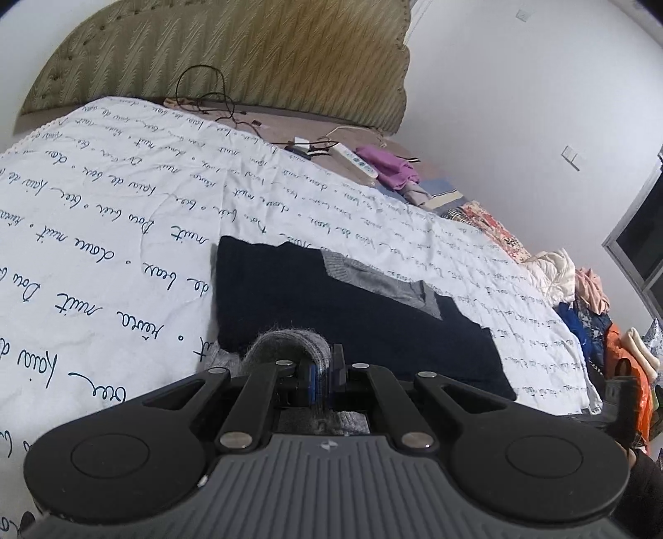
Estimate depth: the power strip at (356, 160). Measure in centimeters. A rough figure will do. 92
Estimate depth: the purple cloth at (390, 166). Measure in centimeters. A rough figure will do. 98
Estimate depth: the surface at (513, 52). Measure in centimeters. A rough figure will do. 141
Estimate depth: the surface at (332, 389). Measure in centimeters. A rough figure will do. 10
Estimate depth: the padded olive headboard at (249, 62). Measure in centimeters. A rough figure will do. 77
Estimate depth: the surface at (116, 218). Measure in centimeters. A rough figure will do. 28
